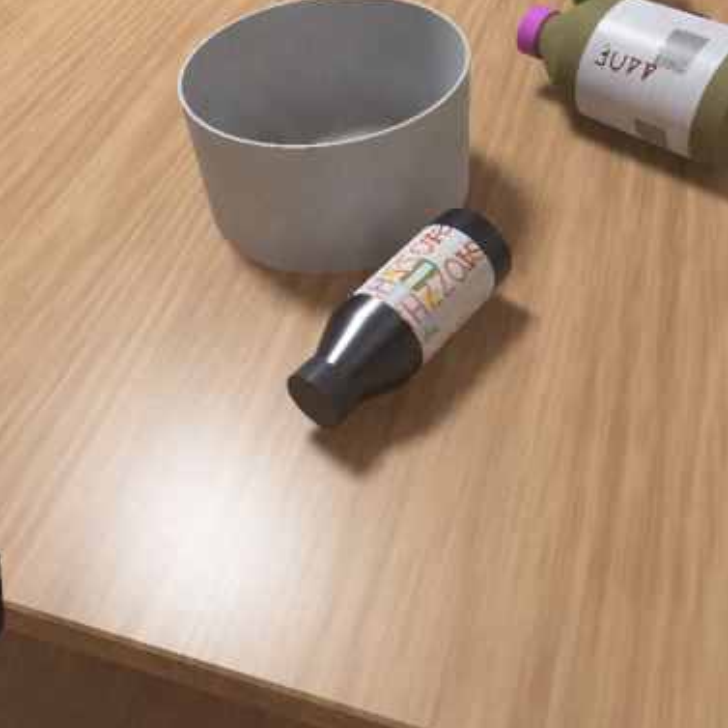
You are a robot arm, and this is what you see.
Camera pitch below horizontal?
49 deg

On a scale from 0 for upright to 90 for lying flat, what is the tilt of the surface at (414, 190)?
1 deg

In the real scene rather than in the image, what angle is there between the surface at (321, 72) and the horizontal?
89 deg

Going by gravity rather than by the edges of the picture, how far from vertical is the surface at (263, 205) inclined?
1 deg

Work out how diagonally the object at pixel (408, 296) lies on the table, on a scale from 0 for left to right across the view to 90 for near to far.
51 deg

